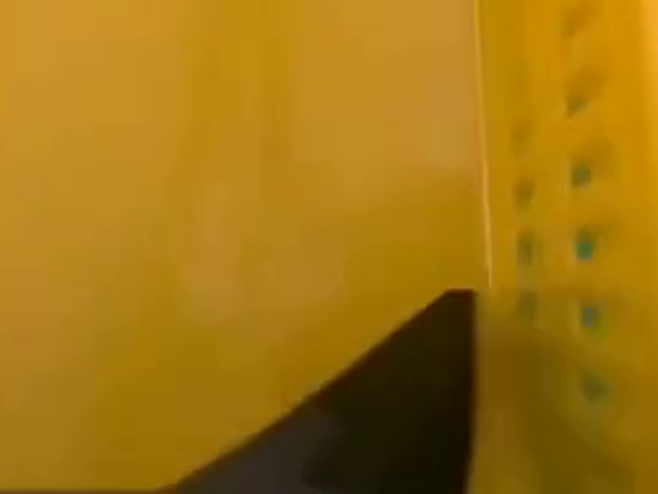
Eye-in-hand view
The distance from the camera to point (232, 9) is 12.8 cm.
Between point (542, 302) and point (617, 102), the lens is nearest to point (617, 102).
Point (323, 432) has a depth from the camera of 7.0 cm.
Of point (495, 27) and point (635, 443), the lower depth value goes to point (635, 443).
The vector from point (232, 9) to point (542, 302) has a length of 6.4 cm.
In this image, the depth of point (599, 32) is roughly 8.3 cm.
